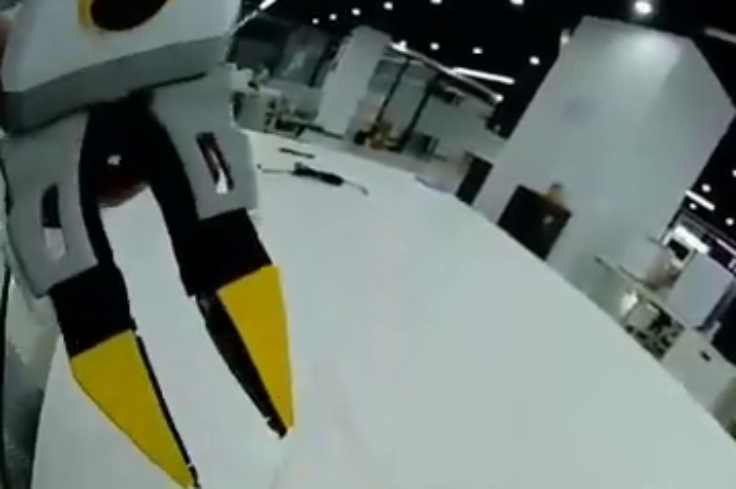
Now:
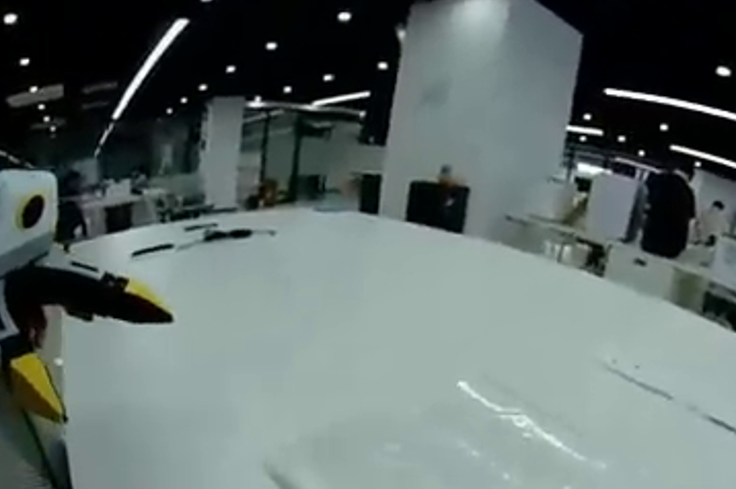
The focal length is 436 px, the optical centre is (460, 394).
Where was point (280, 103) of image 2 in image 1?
[422, 56]
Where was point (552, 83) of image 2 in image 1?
[689, 144]
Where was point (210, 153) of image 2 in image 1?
[338, 76]
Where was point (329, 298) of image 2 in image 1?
[396, 309]
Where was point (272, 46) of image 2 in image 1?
[436, 0]
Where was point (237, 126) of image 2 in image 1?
[373, 61]
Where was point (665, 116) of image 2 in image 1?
out of view
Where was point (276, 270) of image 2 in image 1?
[351, 244]
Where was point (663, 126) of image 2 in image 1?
out of view
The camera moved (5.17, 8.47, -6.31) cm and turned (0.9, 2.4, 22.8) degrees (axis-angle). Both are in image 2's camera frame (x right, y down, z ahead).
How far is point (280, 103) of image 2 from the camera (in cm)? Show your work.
In image 1: (422, 56)
Lens distortion: too large to triangulate
Depth ≈ 439.2 cm
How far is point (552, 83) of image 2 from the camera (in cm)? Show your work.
In image 1: (689, 144)
Lens distortion: too large to triangulate
Depth ≈ 236.6 cm
